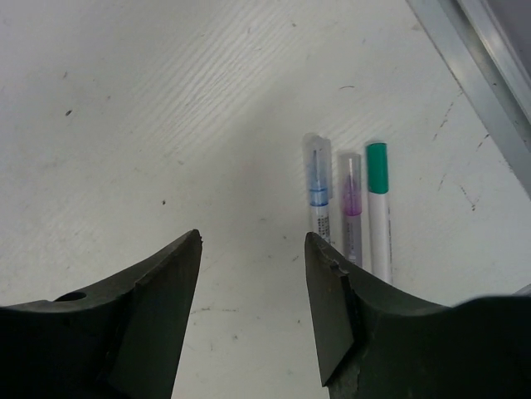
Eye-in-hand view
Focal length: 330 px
Counting only the direction the gripper points, the teal cap is ahead of the jaw tips by 70 mm.
Compared with the jaws, the teal cap is off to the right.
